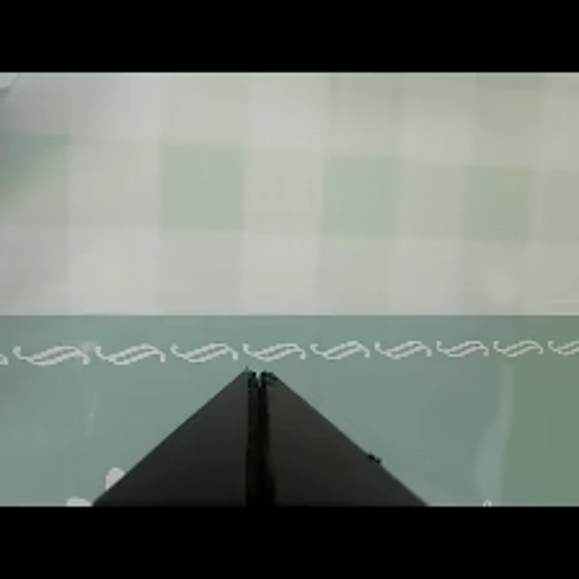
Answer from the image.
Where along the depth axis is pixel (x=440, y=396), counting from the camera? Answer: Measured from the camera, pixel (x=440, y=396) is 332 mm away.
Distance, pixel (x=290, y=373) to pixel (x=445, y=107)? Answer: The estimated distance from pixel (x=445, y=107) to pixel (x=290, y=373) is 154 mm.
What distance separates pixel (x=86, y=231) from the camera? Answer: Measured from the camera, pixel (x=86, y=231) is 275 mm away.
Distance between pixel (x=440, y=396) and pixel (x=156, y=321) please Answer: Measured point to point, pixel (x=440, y=396) and pixel (x=156, y=321) are 156 mm apart.
Determine whether pixel (x=469, y=210) is positioned at a distance of less than 500 mm from the camera. Answer: yes
What depth would a depth sensor at the camera report for pixel (x=290, y=373)? Answer: Pixel (x=290, y=373) has a depth from the camera of 309 mm.
I'd like the distance from the camera to pixel (x=156, y=321). Answer: Measured from the camera, pixel (x=156, y=321) is 288 mm away.
How far is pixel (x=445, y=107) from where the picture was taken? Answer: Pixel (x=445, y=107) lies at roughly 310 mm from the camera.
